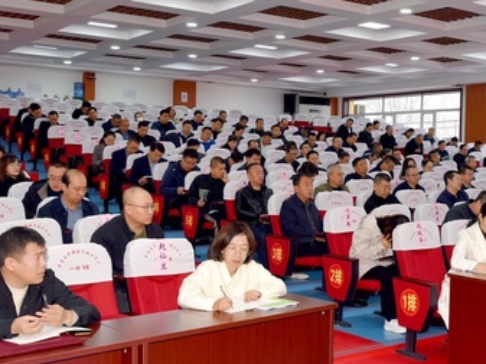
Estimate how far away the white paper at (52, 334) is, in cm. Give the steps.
Endpoints: (9, 343), (87, 327)
Physical size ~ 31.0 cm
Apparent size = sqrt((87 - 9)**2 + (343 - 327)**2) = 80 px
Focal length ~ 690 px
Distance from the camera = focal length * physical size / apparent size = 690 * 31.0 / 80 = 267.4 cm
